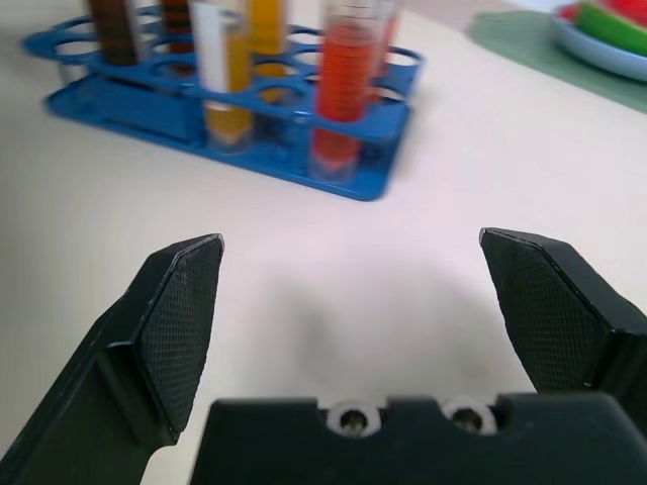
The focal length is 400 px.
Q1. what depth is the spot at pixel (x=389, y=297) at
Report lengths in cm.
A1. It's roughly 18.5 centimeters from the lens.

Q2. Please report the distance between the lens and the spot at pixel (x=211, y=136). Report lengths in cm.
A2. The spot at pixel (x=211, y=136) sits about 24.5 centimeters away.

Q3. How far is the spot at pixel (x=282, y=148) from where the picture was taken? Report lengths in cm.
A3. Looks like 26.0 centimeters.

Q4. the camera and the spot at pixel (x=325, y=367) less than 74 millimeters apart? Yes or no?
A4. no

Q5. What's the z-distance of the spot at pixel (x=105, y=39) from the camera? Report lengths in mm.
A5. Maybe 226 millimeters.

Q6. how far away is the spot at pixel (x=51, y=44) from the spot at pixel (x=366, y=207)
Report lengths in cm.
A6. Around 22.0 centimeters, point to point.

